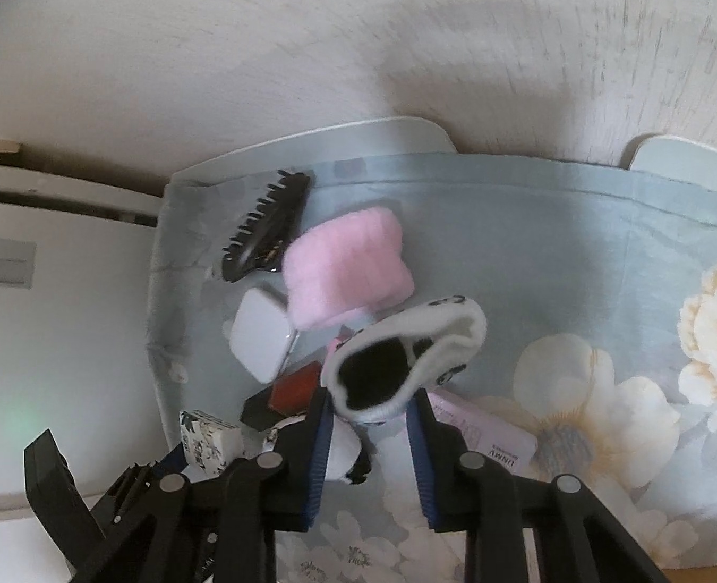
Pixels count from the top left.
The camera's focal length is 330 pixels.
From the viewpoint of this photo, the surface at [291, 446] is 8.4 cm away.
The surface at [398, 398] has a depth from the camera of 11.1 cm.
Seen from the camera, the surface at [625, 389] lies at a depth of 12.8 cm.
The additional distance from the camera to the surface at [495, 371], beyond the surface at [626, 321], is 4.6 cm.
